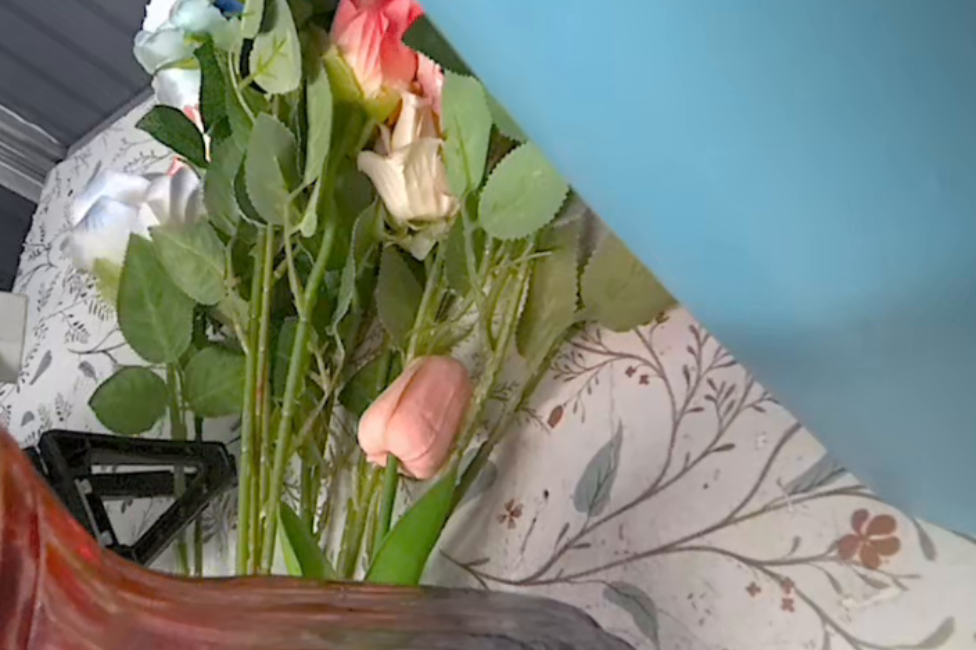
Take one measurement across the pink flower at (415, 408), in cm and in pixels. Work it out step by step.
Real size ≈ 4.0 cm
Edge pixels: (396, 459), (437, 356)
Size in pixels = √((437 − 396)² + (459 − 356)²) = 111 px
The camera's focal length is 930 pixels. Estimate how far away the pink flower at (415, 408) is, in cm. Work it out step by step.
Distance from the camera = focal length × real size / size in pixels = 930 × 4.0 / 111 = 33.5 cm
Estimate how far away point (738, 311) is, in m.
0.160
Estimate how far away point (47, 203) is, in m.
0.863
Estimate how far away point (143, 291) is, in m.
0.440
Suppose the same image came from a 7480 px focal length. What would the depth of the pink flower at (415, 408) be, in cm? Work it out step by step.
Distance from the camera = focal length × real size / size in pixels = 7480 × 4.0 / 111 = 269.5 cm
